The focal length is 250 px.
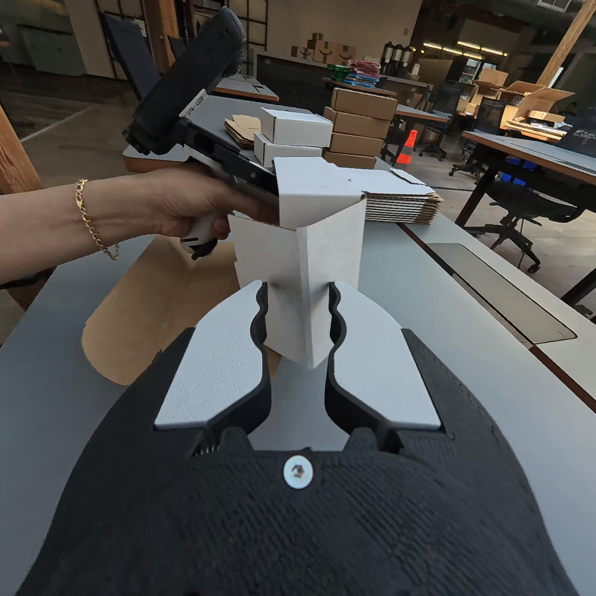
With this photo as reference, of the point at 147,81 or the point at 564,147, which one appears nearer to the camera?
the point at 147,81

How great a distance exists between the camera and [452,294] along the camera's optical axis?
398mm

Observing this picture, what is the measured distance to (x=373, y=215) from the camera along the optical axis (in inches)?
21.34

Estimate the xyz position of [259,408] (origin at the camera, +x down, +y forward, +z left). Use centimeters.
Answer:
(3.2, 7.3, 1.1)

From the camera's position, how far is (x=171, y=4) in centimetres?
340.0

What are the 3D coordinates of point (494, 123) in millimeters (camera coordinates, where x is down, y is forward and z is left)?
(-2408, 3448, -2712)

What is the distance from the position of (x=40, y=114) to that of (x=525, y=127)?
21.238 feet

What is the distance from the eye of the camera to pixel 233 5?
4.899 meters

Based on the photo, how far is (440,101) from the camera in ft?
14.802

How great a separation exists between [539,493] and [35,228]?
480mm

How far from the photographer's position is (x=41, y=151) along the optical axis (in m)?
2.447

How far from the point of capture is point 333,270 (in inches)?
5.70

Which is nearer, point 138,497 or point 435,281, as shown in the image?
point 138,497

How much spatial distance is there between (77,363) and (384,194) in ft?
1.765

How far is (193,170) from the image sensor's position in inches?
8.96

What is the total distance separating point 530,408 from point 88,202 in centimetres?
47.6

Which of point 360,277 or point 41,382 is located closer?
point 41,382
